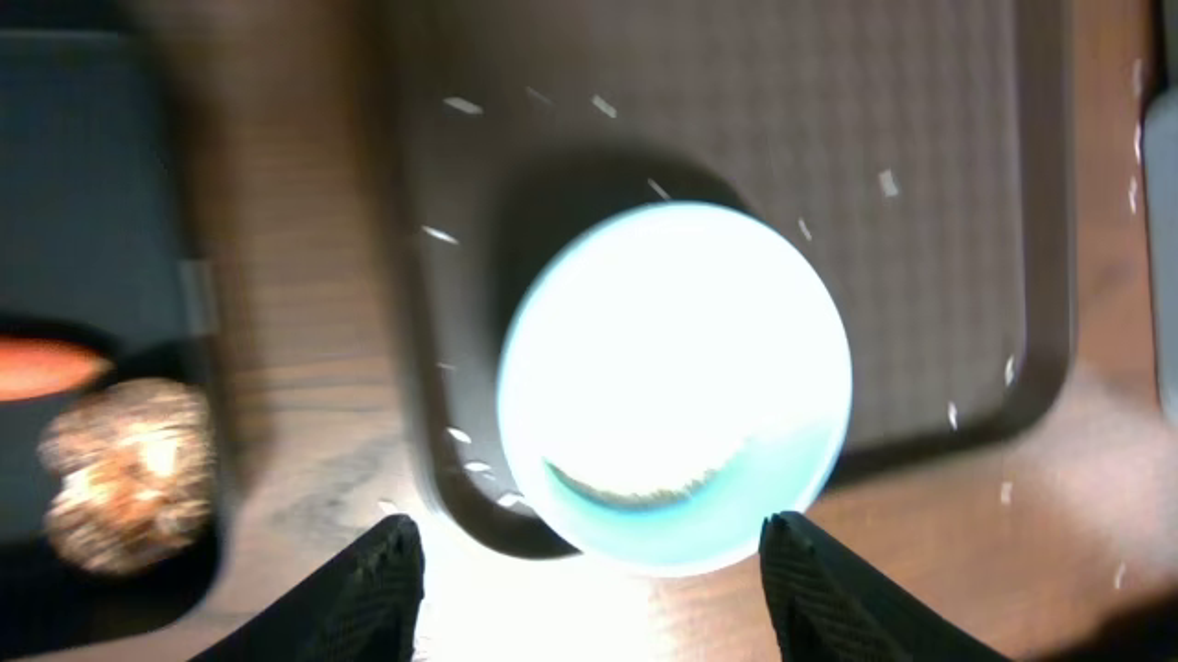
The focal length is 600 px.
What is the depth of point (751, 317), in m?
0.210
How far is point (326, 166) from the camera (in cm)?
20.3
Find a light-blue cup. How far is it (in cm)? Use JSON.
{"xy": [676, 315], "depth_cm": 21.9}
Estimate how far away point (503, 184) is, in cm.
21.7
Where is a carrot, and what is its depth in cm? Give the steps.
Position in the image: (46, 366)
Edges: (54, 341), (54, 392)
Size in pixels = 392 - 341 = 51 px
Real size ≈ 1.6 cm
Distance = focal length × real size / size in pixels = 600 × 1.6 / 51 = 18.8 cm
